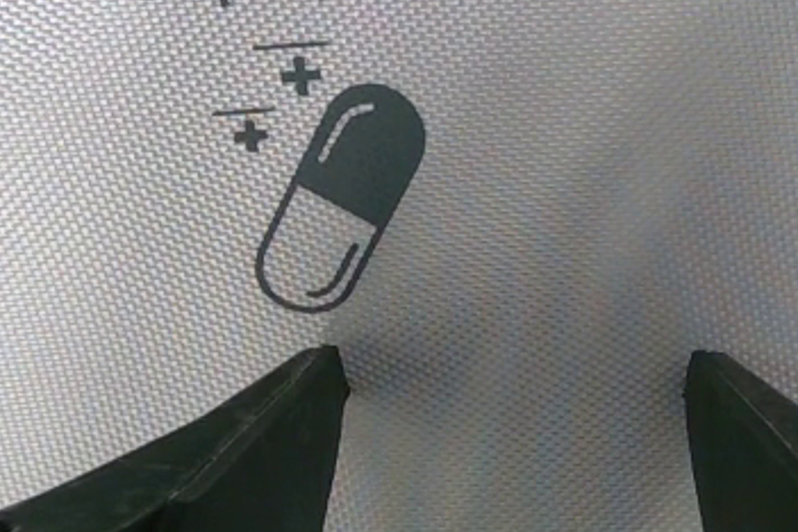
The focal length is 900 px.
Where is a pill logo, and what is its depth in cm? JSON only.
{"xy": [358, 167], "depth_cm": 14.4}
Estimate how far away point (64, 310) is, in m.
0.144
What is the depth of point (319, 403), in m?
0.135
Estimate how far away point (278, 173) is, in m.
0.143
